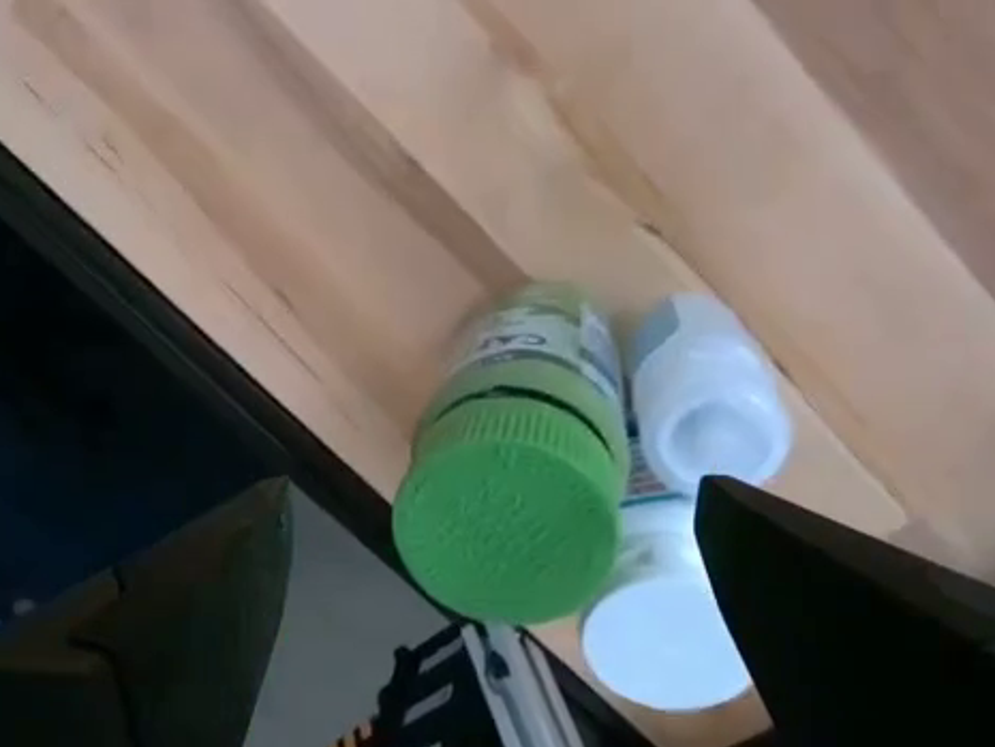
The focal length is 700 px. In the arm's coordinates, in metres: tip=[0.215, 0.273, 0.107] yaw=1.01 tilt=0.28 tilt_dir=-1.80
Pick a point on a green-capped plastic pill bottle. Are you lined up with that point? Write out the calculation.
Green-capped plastic pill bottle: pixel (516, 476)
Where the gripper would land: (528, 436)
Gap right in the picture ≈ -0.001 m
Gap up in the picture ≈ -0.006 m
Picture right, in the arm's axes = (cos(yaw), sin(yaw)) = (cos(1.01), sin(1.01)) = (0.532, 0.847)
Picture up, in the arm's axes = (-sin(yaw), cos(yaw)) = (-0.847, 0.532)
Move = gap right · picture right + gap up · picture up = -0.001 · (0.532, 0.847) + (-0.006) · (-0.847, 0.532) = (0.005, -0.004) m
New position = tip + move = (0.215, 0.273) + (0.005, -0.004) = (0.220, 0.269) m
Distance to move = √(0.005² + (-0.004)²) = 0.006 m
Lined up (within 0.02 m)? 0.006 < 0.02, so yes
